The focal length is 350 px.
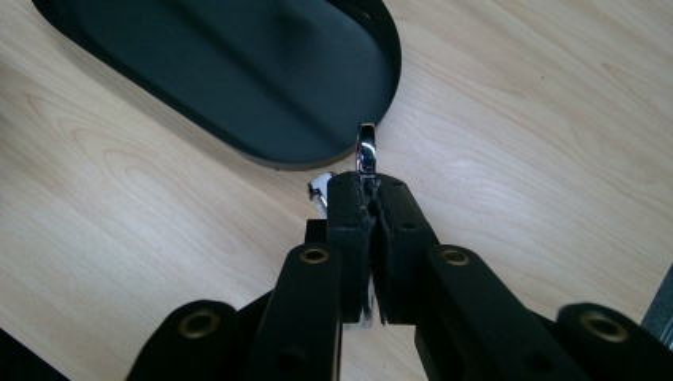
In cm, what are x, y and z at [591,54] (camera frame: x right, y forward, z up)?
(21.1, 28.3, 11.2)

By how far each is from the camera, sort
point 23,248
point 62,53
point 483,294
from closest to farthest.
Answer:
point 483,294, point 23,248, point 62,53

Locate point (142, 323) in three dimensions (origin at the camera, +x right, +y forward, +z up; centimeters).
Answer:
(-13.8, 24.4, -9.5)

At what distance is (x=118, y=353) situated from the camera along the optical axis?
0.24 meters

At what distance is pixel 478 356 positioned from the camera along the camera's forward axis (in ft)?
0.17

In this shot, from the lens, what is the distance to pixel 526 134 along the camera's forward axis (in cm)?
27.2

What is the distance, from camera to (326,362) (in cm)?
4.9

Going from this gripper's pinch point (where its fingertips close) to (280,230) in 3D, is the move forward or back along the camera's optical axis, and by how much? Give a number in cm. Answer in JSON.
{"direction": "forward", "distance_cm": 14.3}

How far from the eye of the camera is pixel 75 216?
0.827ft

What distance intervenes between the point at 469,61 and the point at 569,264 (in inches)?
6.92

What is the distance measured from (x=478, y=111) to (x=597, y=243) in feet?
0.44

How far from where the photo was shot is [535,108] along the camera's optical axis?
10.82 inches

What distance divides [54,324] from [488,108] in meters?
0.36

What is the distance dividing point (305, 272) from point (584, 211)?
0.916ft

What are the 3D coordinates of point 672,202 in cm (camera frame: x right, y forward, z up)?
(26.3, 26.8, -1.0)

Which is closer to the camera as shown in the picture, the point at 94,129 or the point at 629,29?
the point at 94,129

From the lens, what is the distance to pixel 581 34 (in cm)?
28.5

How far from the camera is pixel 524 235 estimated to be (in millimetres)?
261

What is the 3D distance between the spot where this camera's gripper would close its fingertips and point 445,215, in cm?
16.7

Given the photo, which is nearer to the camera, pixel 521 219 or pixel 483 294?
pixel 483 294

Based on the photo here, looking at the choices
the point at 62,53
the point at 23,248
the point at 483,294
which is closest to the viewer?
the point at 483,294

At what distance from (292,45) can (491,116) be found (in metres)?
0.17

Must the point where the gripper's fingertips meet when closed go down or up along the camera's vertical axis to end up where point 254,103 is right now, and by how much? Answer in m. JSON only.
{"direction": "up", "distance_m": 0.073}

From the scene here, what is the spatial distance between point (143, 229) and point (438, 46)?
0.27 meters

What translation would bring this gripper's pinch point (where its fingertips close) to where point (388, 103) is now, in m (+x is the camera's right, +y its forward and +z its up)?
(0.031, 0.154, 0.073)

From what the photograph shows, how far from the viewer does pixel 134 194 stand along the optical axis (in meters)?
0.26

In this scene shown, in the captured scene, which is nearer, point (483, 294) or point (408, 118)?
point (483, 294)
